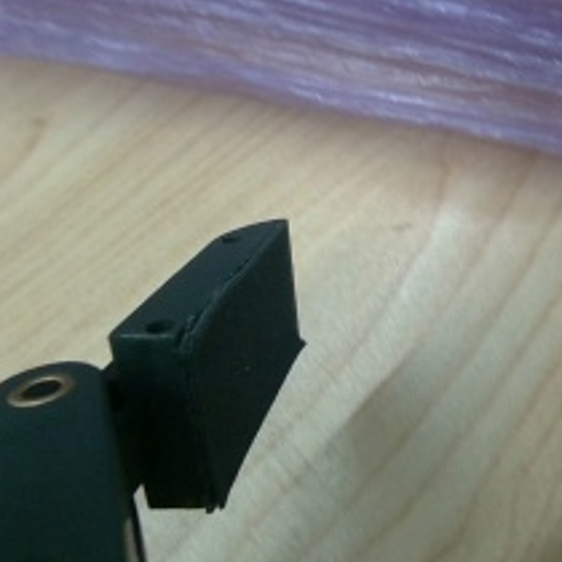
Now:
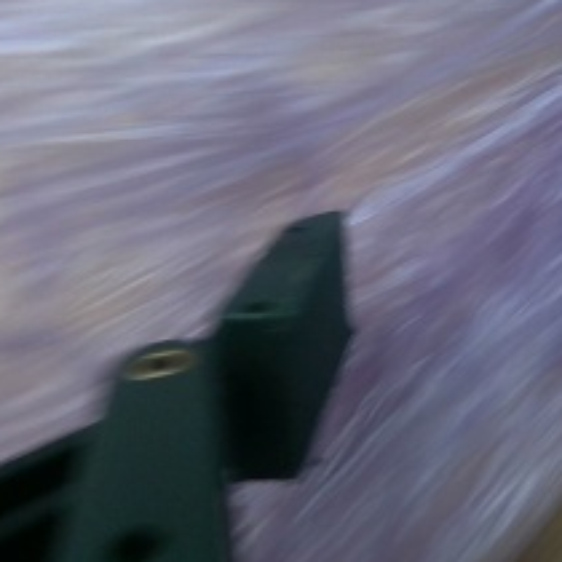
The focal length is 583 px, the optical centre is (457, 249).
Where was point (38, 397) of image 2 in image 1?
hidden
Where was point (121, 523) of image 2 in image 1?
on the gripper
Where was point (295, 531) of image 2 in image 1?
out of view
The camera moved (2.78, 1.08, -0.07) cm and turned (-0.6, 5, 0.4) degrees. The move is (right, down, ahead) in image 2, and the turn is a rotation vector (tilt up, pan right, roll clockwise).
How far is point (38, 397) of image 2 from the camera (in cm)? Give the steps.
In image 1: hidden, so can't triangulate
Estimated depth: about 9.7 cm
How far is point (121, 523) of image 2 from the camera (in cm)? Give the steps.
In image 1: it moves with the camera, so can't triangulate
Estimated depth: about 4.7 cm
